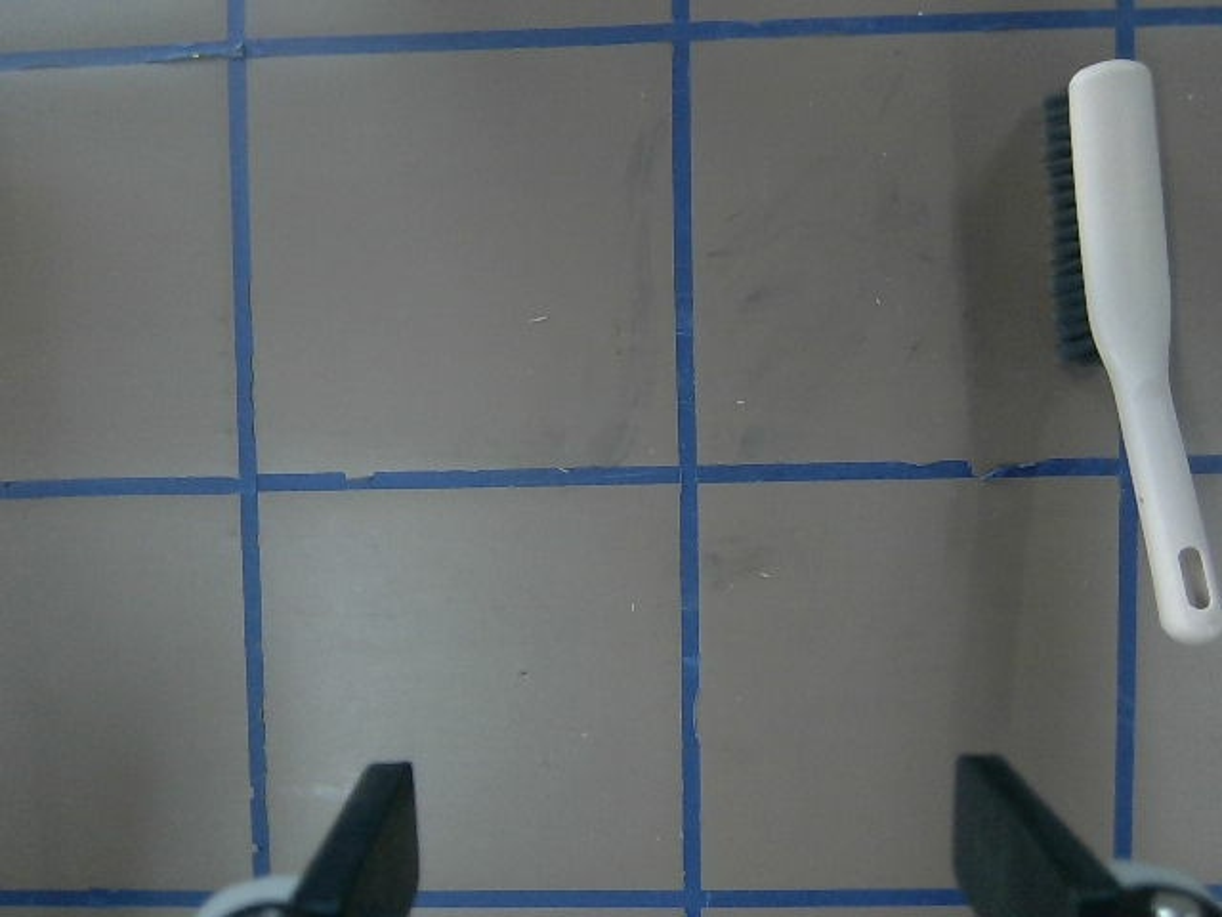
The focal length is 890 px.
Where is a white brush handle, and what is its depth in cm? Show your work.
Position in the image: (1117, 180)
Endpoints: (1102, 64), (1180, 640)
Size in pixels = √((1180 − 1102)² + (640 − 64)²) = 581 px
Real size ≈ 26.7 cm
Depth = focal length × real size / size in pixels = 890 × 26.7 / 581 = 40.9 cm
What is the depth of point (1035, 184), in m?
0.469
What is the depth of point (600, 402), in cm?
48.2
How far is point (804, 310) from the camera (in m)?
0.476
